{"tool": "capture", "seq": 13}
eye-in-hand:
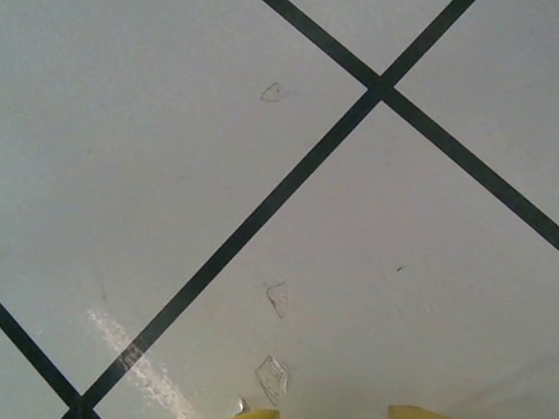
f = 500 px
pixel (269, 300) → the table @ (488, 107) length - 6 cm.
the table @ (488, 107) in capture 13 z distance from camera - 11 cm.
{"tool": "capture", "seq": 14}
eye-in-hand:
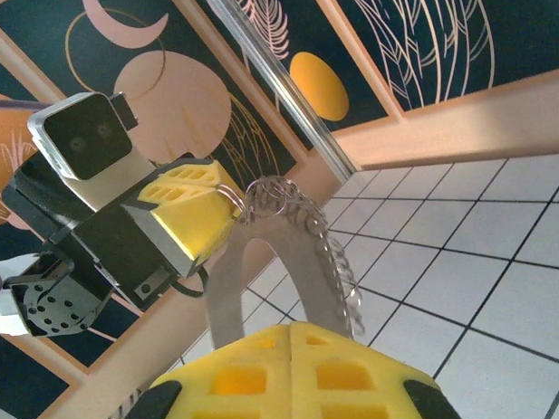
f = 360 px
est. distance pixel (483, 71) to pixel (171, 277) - 53 cm.
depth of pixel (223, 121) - 84 cm.
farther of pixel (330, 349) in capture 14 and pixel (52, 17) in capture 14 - Pixel (52, 17) in capture 14.
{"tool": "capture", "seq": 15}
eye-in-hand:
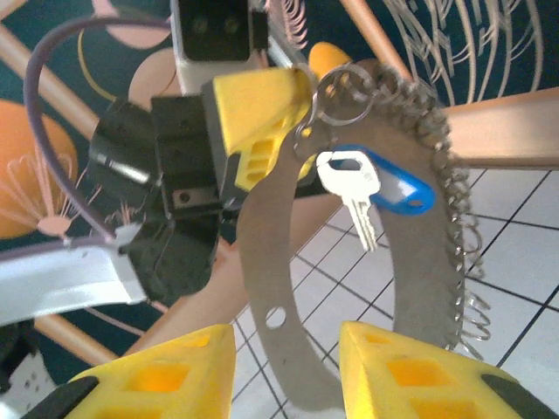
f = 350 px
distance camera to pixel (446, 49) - 49 cm.
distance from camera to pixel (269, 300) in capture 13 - 11 cm.
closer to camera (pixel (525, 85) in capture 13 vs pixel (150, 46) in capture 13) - Pixel (525, 85) in capture 13.
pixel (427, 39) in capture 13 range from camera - 11 cm.
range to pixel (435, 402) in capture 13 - 10 cm.
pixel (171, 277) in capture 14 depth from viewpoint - 24 cm.
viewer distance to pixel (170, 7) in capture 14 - 78 cm.
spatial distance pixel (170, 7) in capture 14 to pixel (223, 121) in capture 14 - 27 cm.
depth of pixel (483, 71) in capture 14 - 52 cm.
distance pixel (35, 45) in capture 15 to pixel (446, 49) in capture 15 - 71 cm.
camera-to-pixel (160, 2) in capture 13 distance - 13 cm.
